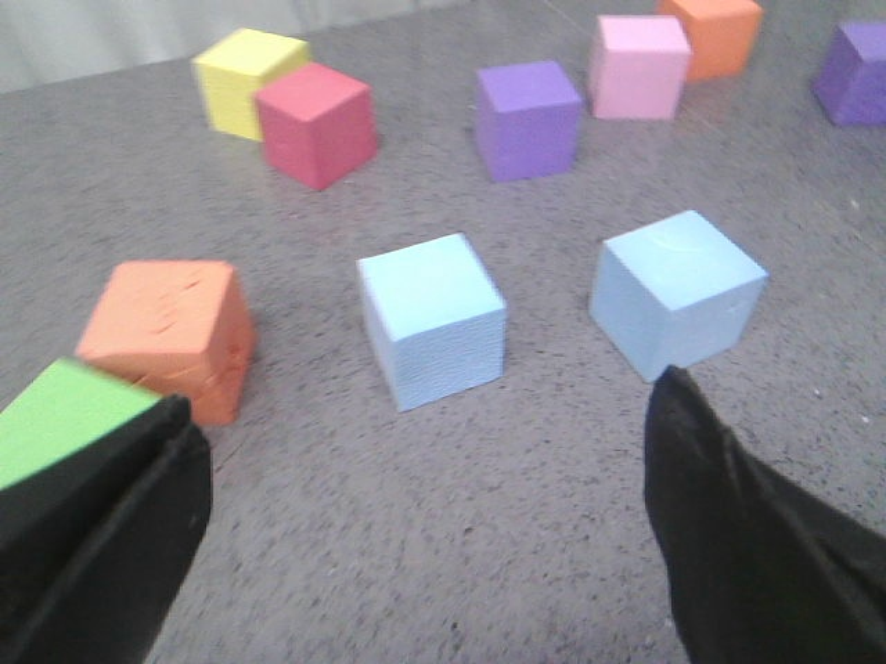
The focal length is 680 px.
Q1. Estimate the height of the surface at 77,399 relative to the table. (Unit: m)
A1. approximately 0.062 meters

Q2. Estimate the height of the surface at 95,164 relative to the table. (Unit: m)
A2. approximately 0.000 meters

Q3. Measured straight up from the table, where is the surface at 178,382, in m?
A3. approximately 0.040 meters

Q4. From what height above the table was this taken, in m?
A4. approximately 0.304 meters

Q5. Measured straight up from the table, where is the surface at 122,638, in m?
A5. approximately 0.221 meters

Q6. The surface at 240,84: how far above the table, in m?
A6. approximately 0.050 meters

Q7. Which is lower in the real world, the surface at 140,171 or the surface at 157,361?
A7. the surface at 140,171

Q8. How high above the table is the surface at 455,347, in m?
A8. approximately 0.040 meters

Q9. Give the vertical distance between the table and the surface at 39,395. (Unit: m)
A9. approximately 0.062 meters

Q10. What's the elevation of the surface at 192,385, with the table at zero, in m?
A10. approximately 0.036 meters

